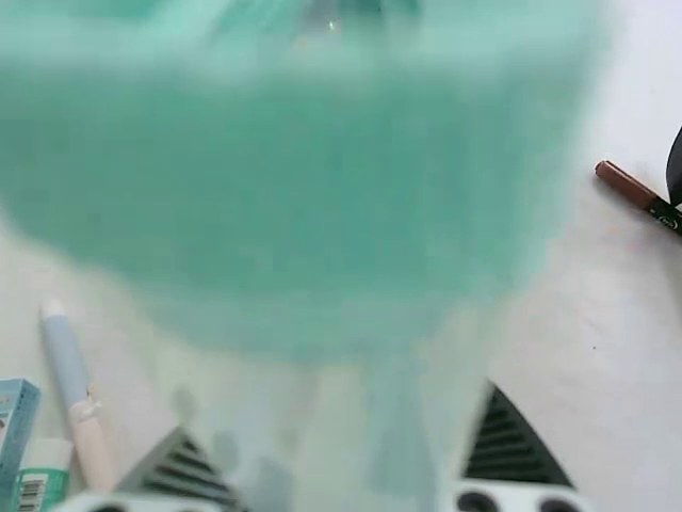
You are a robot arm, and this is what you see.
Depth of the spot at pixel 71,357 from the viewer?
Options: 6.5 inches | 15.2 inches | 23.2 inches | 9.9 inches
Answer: 9.9 inches
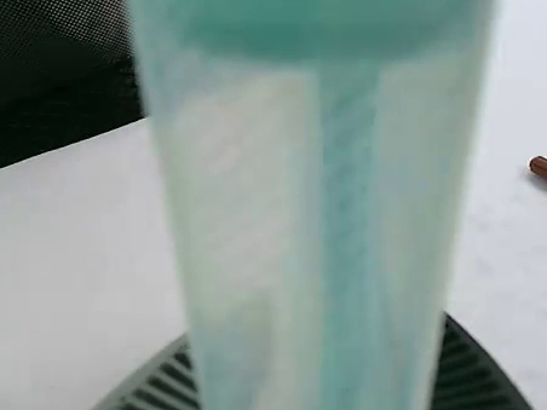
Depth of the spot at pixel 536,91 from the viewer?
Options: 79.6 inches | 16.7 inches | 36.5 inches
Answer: 16.7 inches
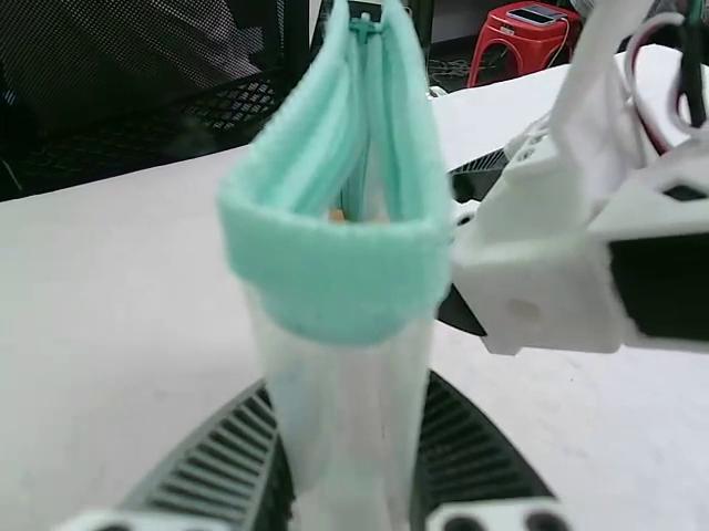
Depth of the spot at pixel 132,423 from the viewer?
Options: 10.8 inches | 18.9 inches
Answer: 10.8 inches
